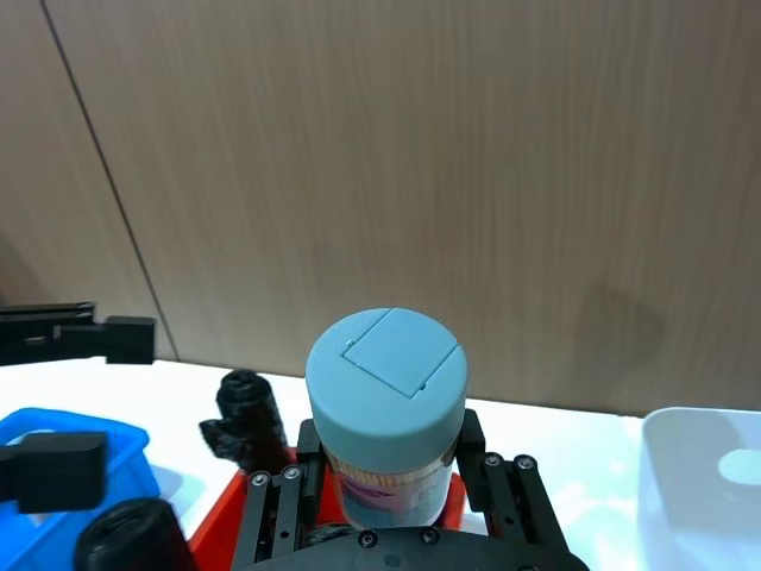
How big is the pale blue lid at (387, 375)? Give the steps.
Real size ≈ 4.7 cm
Edge pixels: (387, 308), (387, 472)
Size in the image = 472 - 308 = 164 px
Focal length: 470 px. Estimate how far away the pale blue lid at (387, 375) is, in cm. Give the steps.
Depth = focal length × real size / size in the image = 470 × 4.7 / 164 = 13.5 cm
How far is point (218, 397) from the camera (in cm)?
32.4
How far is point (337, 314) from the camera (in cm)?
53.6
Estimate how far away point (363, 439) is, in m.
0.12
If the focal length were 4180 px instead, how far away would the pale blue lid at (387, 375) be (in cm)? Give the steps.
Depth = focal length × real size / size in the image = 4180 × 4.7 / 164 = 119.8 cm
